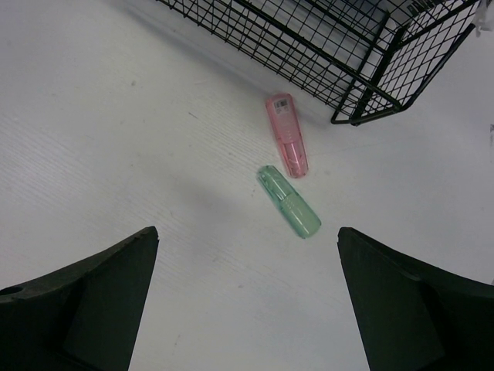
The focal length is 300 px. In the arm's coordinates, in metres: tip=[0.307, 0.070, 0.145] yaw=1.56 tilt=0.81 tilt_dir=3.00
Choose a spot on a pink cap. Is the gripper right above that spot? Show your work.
Pink cap: pixel (287, 136)
Spot straight below the gripper: (226, 204)
Gap right in the picture ≈ 0.059 m
Gap up in the picture ≈ 0.068 m
Picture right, in the arm's axes = (cos(yaw), sin(yaw)) = (cos(1.56), sin(1.56)) = (0.011, 1.000)
Picture up, in the arm's axes = (-sin(yaw), cos(yaw)) = (-1.000, 0.011)
Move = gap right * picture right + gap up * picture up = 0.059 * (0.011, 1.000) + 0.068 * (-1.000, 0.011) = (-0.067, 0.060) m
Target = tip + move = (0.307, 0.070) + (-0.067, 0.060) = (0.240, 0.130) m
Length of the move = sqrt((-0.067)^2 + 0.060^2) = 0.090 m
Lined up (within 0.02 m)? 0.090 >= 0.02, so no
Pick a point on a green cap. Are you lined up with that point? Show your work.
Green cap: pixel (289, 202)
Spot straight below the gripper: (226, 204)
Gap right in the picture ≈ 0.063 m
Gap up in the picture ≈ 0.002 m
Picture right, in the arm's axes = (cos(yaw), sin(yaw)) = (cos(1.56), sin(1.56)) = (0.011, 1.000)
Picture up, in the arm's axes = (-sin(yaw), cos(yaw)) = (-1.000, 0.011)
Move = gap right * picture right + gap up * picture up = 0.063 * (0.011, 1.000) + 0.002 * (-1.000, 0.011) = (-0.001, 0.063) m
Target = tip + move = (0.307, 0.070) + (-0.001, 0.063) = (0.306, 0.133) m
Length of the move = sqrt((-0.001)^2 + 0.063^2) = 0.063 m
Lined up (within 0.02 m)? 0.063 >= 0.02, so no
